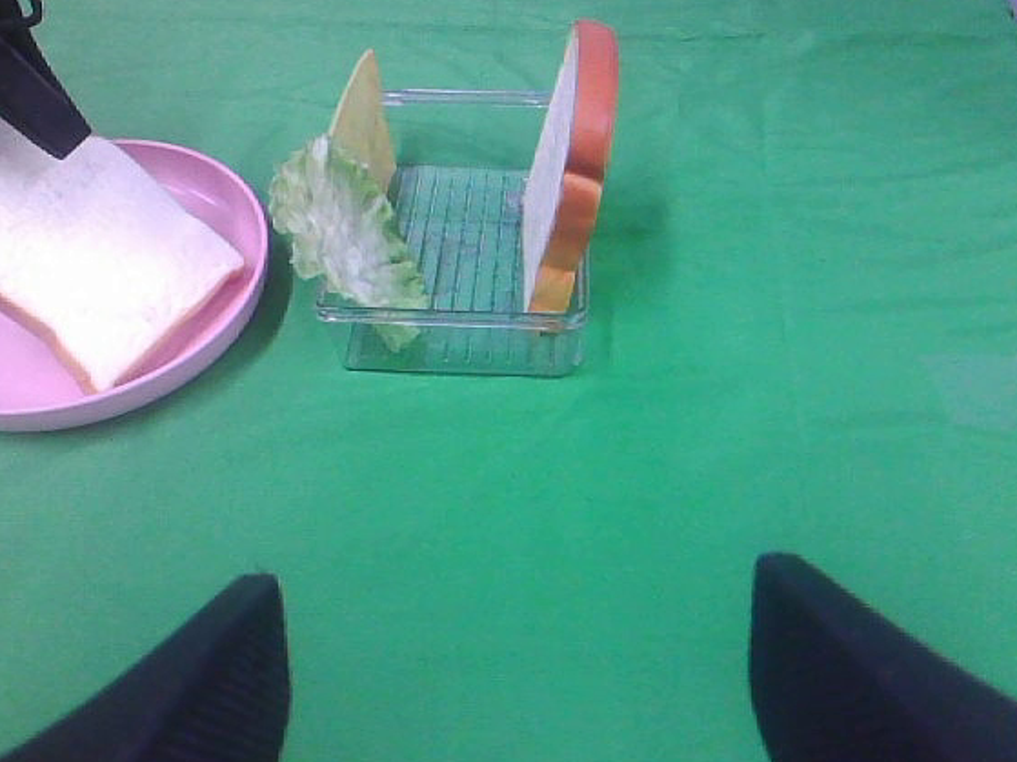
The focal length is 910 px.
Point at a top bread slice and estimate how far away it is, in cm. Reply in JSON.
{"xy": [75, 242], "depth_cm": 47.2}
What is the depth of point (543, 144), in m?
0.492
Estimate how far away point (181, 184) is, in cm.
54.3
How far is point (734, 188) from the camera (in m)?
0.558
